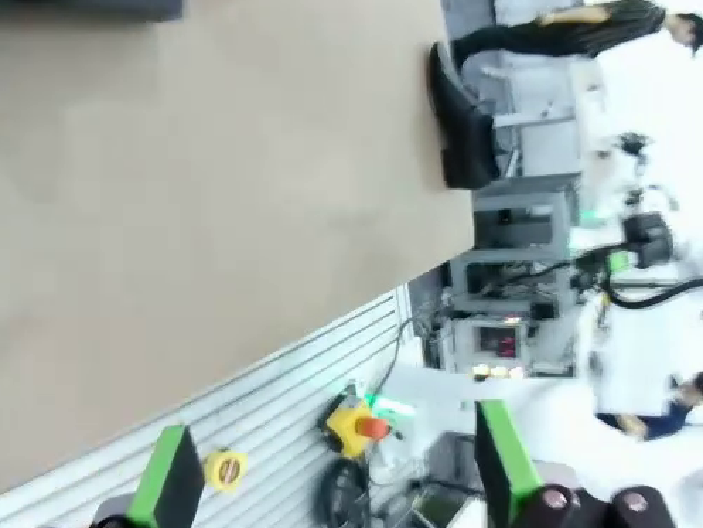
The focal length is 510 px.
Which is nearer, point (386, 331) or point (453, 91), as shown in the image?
point (453, 91)

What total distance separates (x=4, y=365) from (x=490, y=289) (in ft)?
9.507

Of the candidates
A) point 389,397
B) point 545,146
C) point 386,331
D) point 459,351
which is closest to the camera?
point 389,397

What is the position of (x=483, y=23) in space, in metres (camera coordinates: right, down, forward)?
(1.033, -1.867, 3.621)

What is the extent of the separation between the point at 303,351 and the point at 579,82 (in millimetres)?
1990

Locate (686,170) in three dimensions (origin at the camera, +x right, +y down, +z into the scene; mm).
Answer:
(2224, -631, 2873)

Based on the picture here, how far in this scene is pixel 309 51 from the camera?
24.48 inches

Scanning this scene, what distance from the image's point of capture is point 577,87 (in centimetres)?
209.2

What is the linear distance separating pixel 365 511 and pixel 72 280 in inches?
29.76

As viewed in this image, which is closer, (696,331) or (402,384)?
(402,384)

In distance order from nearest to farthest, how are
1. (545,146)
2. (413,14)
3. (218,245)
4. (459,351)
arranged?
(218,245) < (413,14) < (459,351) < (545,146)

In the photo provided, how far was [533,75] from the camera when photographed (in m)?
3.490

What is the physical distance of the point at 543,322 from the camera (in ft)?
9.093

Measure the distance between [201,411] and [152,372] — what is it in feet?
0.767

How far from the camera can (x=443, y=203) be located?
919 mm

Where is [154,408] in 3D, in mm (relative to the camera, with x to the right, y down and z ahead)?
(-184, 135, 445)

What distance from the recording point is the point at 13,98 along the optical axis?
1.092ft

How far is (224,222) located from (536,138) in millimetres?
3470

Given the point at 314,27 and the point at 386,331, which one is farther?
the point at 386,331

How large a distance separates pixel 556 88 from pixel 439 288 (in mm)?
1767

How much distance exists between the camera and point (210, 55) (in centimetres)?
49.7

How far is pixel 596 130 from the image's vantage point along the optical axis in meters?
2.308

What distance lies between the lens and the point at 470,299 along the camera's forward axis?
9.677 ft
